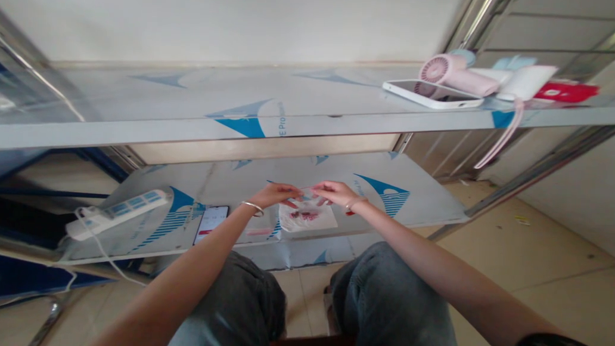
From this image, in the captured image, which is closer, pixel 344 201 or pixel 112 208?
pixel 344 201

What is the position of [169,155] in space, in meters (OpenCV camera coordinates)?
(-0.596, -0.099, 0.819)

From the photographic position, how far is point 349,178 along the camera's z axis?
755 millimetres

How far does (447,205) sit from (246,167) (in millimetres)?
771

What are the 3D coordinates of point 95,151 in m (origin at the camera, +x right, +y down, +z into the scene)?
(-0.766, -0.101, 0.682)

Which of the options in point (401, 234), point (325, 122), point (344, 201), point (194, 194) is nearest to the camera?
point (325, 122)

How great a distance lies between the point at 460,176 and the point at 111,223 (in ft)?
6.704

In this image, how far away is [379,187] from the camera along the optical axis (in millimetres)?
713

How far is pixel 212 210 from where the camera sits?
0.601m

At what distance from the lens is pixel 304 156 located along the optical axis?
0.886m

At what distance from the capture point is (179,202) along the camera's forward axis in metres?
0.634

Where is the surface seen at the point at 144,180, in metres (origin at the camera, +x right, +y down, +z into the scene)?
(-0.623, 0.038, 0.723)

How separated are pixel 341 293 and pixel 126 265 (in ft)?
2.807

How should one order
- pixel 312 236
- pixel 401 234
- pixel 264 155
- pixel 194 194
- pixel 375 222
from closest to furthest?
pixel 401 234
pixel 375 222
pixel 312 236
pixel 194 194
pixel 264 155

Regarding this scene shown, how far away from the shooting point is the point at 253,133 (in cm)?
23.0

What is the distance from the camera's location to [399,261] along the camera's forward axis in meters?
0.289

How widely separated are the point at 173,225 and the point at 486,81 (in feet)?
2.699

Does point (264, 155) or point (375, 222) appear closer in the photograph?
point (375, 222)

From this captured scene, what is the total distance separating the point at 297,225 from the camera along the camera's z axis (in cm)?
56.9

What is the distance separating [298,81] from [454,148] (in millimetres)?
1279

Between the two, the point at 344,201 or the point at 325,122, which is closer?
the point at 325,122

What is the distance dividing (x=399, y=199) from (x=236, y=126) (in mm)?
630

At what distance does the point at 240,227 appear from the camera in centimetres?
32.0
